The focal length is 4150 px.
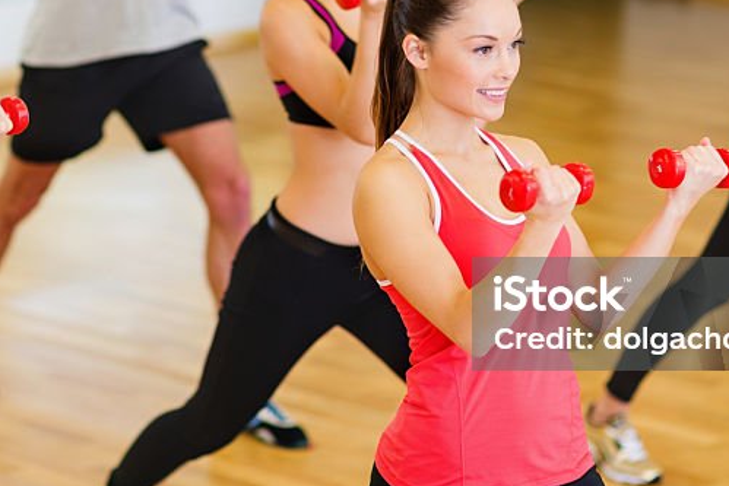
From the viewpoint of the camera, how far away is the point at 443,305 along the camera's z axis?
16.4 ft

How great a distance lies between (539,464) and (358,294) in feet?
5.43

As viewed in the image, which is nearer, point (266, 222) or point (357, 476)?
point (266, 222)

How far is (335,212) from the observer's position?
22.3 feet

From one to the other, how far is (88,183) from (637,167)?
1.76 meters

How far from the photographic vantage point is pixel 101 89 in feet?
29.4

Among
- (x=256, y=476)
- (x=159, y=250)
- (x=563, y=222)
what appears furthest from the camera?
(x=159, y=250)

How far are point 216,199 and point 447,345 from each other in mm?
3729

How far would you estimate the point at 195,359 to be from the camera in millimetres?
9769

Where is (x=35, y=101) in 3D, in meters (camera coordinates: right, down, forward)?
(-0.71, -0.31, 9.00)

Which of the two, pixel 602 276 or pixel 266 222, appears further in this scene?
pixel 266 222

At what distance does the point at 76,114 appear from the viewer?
897cm

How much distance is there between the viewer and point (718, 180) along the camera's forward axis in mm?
4915

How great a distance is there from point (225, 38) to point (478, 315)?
1162cm

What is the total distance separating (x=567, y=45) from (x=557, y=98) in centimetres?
178

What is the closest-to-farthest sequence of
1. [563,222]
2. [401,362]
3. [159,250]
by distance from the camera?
[563,222], [401,362], [159,250]

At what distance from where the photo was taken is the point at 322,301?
679cm

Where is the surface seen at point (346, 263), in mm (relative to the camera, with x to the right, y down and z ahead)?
(-29, 33, 6781)

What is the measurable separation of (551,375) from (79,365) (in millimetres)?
4568

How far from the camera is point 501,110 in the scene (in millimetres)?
5244

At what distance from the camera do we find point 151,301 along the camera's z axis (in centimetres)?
1060

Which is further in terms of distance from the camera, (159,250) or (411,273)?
(159,250)

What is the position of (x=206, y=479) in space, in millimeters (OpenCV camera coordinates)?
(-318, 477, 8390)
